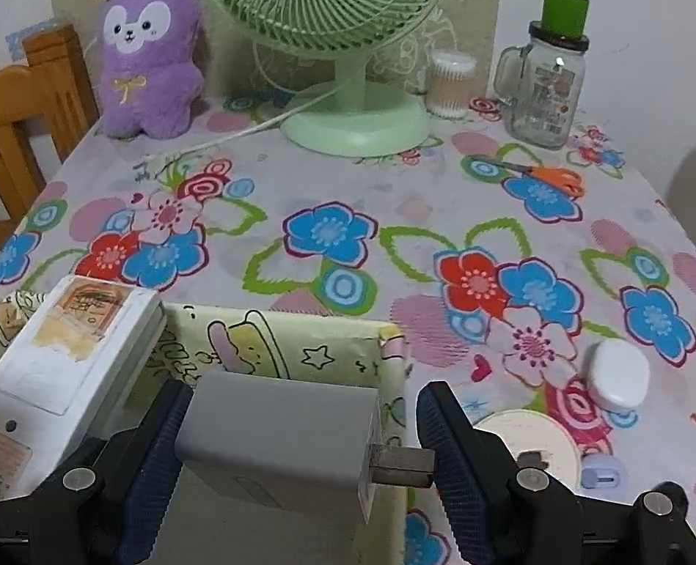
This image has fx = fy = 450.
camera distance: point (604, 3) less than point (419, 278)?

no

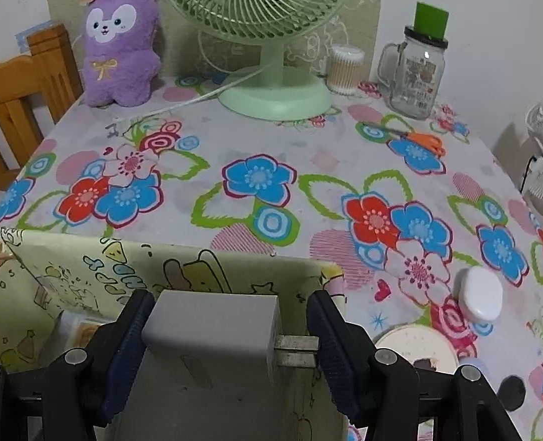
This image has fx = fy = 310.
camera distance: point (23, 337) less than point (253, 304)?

no

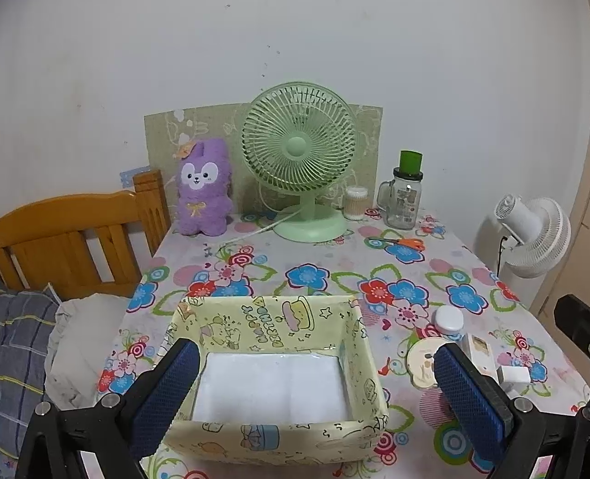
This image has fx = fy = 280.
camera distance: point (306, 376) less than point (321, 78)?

yes

